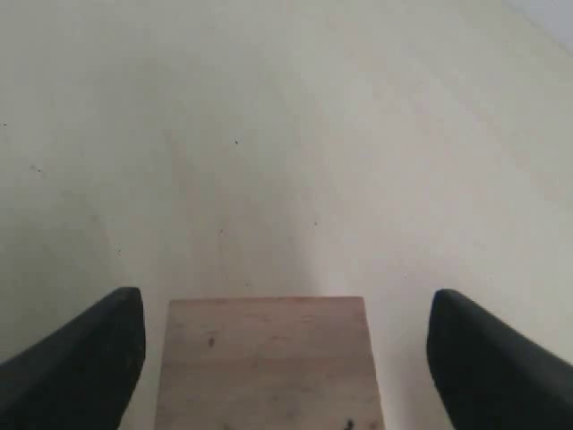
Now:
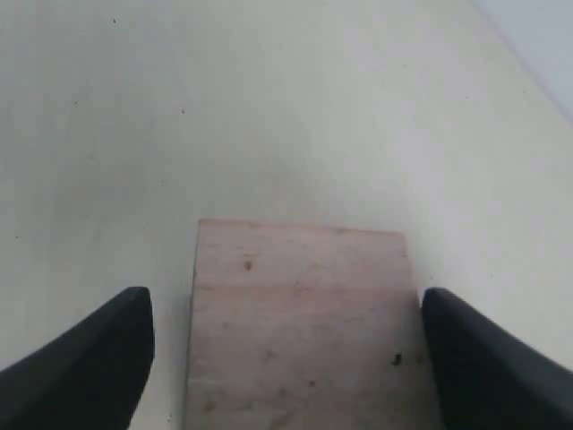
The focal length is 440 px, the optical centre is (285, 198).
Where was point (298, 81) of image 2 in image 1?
[418, 179]
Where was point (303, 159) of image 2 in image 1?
[443, 264]
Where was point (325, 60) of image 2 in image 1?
[439, 151]
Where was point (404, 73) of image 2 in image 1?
[521, 153]
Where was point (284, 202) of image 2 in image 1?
hidden
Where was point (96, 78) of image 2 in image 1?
[236, 207]
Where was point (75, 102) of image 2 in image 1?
[224, 235]
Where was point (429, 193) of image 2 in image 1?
out of view
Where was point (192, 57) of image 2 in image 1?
[314, 171]
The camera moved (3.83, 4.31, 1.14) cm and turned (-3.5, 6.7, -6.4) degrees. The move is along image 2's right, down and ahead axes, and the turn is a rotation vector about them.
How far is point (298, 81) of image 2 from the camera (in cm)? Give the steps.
Same point in image 1: (418, 179)
Lens distortion: small
With the camera's turn undone = (418, 179) rotated by (3.5, -6.7, 6.4) degrees = (367, 165)
Shift in y = 165 − 81 = 84 px
Pixels from centre = 165 − 198 = -33 px
Depth = (focal length × move down − pixels from centre × move ahead) / shift = (440 × 4.31 − (-33) × 1.14) / 84 = (1896.4 − (-37.62)) / 84 = 1934.02 / 84 = 23.0 cm
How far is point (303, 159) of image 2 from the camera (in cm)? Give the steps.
Same point in image 1: (443, 264)
Lens distortion: small
With the camera's turn undone = (443, 264) rotated by (3.5, -6.7, 6.4) degrees = (380, 249)
Shift in y = 249 − 159 = 90 px
Pixels from centre = 249 − 198 = 51 px
Depth = (focal length × move down − pixels from centre × move ahead) / shift = (440 × 4.31 − 51 × 1.14) / 90 = (1896.4 − 58.14) / 90 = 1838.26 / 90 = 20.4 cm
